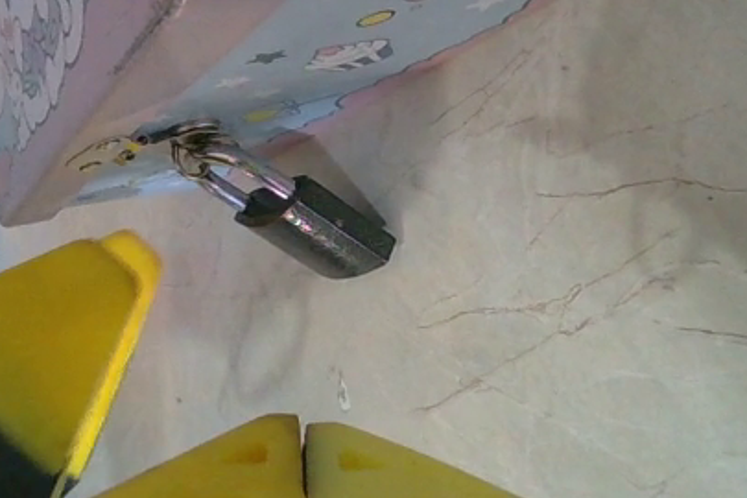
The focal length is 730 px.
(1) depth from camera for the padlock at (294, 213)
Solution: Close to 162 mm.
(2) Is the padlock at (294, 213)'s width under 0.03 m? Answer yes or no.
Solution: yes
